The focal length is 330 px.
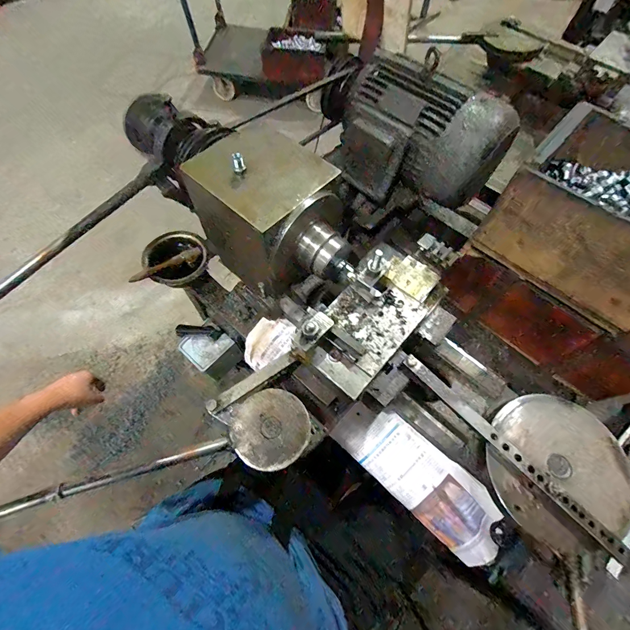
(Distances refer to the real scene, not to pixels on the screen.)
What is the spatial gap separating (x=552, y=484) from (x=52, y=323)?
71.26 inches

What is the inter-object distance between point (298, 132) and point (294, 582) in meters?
0.816

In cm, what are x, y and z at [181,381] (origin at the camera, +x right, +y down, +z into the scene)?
(-54.9, 27.2, 134.4)

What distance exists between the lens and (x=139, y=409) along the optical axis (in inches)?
51.38

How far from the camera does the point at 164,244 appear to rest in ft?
2.302

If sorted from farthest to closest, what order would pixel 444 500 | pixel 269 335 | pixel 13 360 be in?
pixel 13 360, pixel 269 335, pixel 444 500

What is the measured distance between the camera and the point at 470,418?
1.464 ft

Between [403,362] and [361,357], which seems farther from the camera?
[403,362]

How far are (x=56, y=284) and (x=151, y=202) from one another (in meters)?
0.557

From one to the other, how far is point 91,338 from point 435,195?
1.524m

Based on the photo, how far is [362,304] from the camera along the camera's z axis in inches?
18.70

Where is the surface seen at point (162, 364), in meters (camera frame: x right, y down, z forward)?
(-0.640, 0.209, 1.375)

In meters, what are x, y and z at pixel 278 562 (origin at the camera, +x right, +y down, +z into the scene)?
(-0.055, 0.371, 0.492)

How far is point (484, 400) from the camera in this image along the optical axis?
20.14 inches

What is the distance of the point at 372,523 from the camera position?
58.8 cm

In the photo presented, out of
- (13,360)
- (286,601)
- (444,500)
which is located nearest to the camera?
(286,601)

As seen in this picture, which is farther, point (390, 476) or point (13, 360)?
point (13, 360)

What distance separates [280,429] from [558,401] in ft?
1.327

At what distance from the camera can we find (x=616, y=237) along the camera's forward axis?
42.2cm

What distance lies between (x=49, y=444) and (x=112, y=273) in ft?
2.509

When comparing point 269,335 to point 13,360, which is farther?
point 13,360

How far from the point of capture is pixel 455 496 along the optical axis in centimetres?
51.6

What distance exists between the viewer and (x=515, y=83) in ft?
3.109
